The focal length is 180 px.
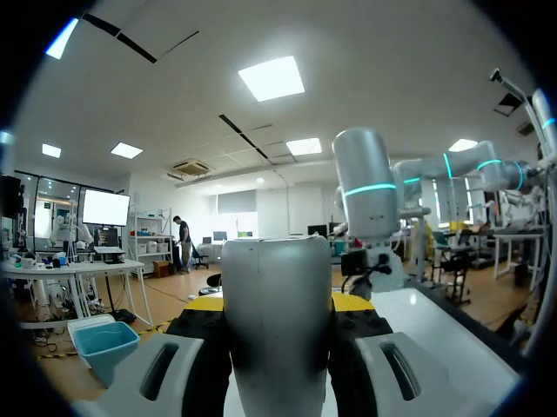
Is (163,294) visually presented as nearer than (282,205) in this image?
Yes

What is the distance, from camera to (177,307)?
6.646 feet

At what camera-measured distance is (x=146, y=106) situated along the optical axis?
1.588 metres

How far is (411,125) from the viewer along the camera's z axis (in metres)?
2.268

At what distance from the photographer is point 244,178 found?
184.95 inches

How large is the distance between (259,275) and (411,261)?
8.268ft

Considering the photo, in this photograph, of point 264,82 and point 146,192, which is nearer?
point 264,82

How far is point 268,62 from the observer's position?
51.69 inches

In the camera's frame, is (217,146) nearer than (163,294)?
No

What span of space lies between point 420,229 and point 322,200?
316.3 centimetres

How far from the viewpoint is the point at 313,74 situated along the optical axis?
154.6 cm

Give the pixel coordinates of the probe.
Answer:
(277, 339)

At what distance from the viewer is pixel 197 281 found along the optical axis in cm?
344.4

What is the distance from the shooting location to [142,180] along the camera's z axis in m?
3.744

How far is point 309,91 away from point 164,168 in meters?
3.599

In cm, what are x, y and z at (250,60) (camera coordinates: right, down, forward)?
(-31.9, -151.7, 130.9)

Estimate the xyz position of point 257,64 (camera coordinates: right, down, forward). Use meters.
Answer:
(-0.246, -1.450, 1.325)

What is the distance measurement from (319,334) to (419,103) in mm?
2967
